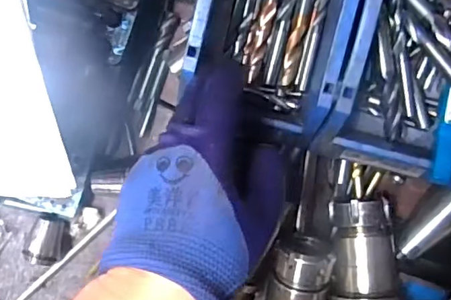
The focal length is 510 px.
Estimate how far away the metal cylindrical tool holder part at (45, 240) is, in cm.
45.0
